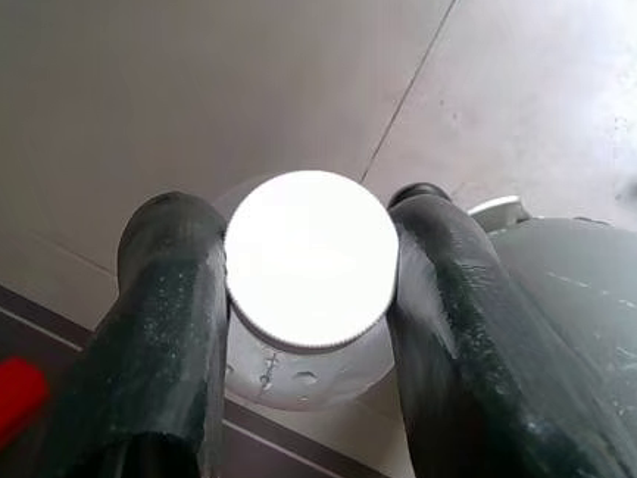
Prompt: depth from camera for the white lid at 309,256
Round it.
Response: 0.09 metres

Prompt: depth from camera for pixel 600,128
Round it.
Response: 0.59 metres

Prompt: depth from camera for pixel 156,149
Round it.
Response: 0.64 metres

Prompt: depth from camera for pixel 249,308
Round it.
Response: 0.09 metres

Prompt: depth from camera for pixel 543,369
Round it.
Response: 0.06 metres

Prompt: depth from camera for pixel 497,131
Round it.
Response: 0.60 metres

